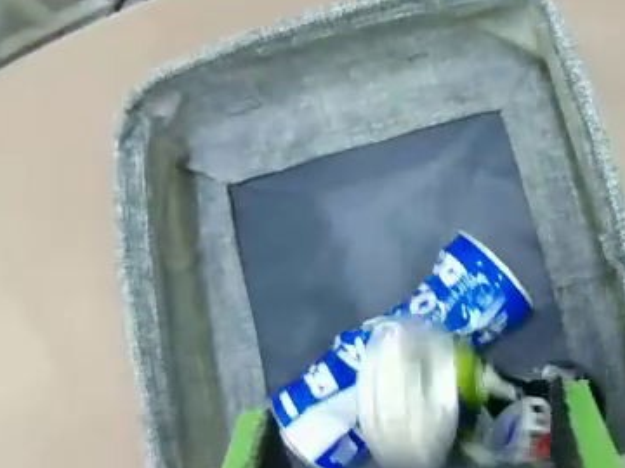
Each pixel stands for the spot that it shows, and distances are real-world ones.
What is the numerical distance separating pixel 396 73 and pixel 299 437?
19.9 centimetres

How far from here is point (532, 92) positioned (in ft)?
1.042

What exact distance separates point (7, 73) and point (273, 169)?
0.890 ft

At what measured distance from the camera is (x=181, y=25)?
0.414 m

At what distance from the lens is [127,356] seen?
373 millimetres

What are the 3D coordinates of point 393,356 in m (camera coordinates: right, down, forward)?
(0.025, 0.039, 0.196)

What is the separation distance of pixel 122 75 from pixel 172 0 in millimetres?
63

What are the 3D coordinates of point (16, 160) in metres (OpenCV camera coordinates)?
(-0.224, -0.056, 0.439)

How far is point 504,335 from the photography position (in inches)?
11.02

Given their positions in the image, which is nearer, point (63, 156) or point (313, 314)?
point (313, 314)

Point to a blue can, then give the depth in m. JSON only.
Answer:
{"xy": [453, 309], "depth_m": 0.273}

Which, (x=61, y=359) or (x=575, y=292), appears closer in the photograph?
(x=575, y=292)

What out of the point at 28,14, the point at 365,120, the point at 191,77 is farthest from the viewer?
the point at 28,14

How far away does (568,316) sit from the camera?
0.294m

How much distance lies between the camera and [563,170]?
30.5 centimetres

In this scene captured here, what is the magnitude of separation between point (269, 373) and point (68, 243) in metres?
0.173

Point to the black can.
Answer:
[575, 375]

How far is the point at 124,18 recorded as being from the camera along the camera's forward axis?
434 millimetres

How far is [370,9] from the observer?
28.7 cm
